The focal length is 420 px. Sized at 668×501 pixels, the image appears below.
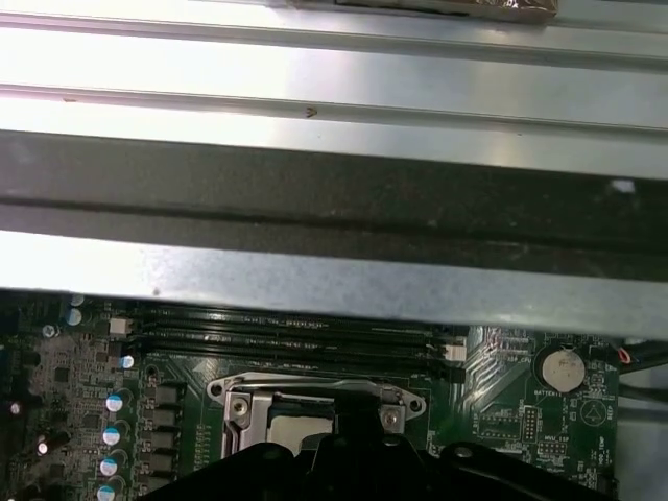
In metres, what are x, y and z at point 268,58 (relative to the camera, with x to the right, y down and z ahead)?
(-0.034, -0.108, 0.226)

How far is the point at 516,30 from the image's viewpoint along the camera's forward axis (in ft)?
0.740

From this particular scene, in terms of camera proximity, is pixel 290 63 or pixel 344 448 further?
pixel 290 63

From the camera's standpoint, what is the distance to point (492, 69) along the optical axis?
0.226 metres

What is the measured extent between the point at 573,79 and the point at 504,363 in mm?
159

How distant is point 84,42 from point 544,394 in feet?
0.987

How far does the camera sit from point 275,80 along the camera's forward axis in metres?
0.227

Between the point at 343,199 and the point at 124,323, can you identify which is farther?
the point at 124,323

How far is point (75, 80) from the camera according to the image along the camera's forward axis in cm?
22.5

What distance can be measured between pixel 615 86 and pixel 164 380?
0.281 m

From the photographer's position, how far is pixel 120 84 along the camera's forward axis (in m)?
0.225

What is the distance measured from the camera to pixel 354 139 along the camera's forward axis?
0.226m

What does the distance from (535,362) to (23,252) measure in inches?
8.03

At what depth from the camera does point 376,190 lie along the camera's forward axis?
0.156 feet

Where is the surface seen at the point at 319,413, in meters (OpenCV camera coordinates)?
(-0.005, 0.072, 0.188)

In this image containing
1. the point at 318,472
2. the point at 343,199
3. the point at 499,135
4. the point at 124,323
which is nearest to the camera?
the point at 343,199

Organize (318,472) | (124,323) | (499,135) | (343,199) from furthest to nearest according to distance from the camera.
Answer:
(499,135), (124,323), (318,472), (343,199)

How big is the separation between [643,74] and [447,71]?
0.353ft

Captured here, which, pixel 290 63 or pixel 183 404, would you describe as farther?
pixel 290 63

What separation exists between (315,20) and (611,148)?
0.579ft

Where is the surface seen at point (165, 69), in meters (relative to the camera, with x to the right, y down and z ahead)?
(-0.091, -0.102, 0.225)

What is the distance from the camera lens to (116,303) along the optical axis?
0.189 m

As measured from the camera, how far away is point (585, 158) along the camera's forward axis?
8.78 inches
